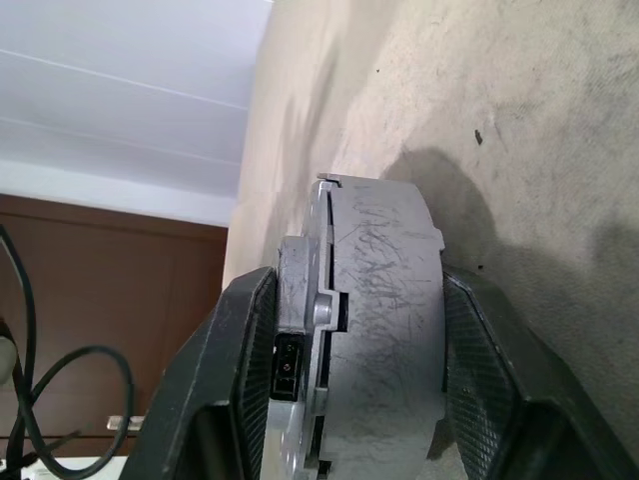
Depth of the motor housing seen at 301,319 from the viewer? 9.0cm
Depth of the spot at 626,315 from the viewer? 6.7cm
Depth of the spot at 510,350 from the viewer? 6.3cm
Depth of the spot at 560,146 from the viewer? 8.1cm
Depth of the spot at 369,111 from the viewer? 18.3cm
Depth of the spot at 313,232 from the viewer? 10.2cm
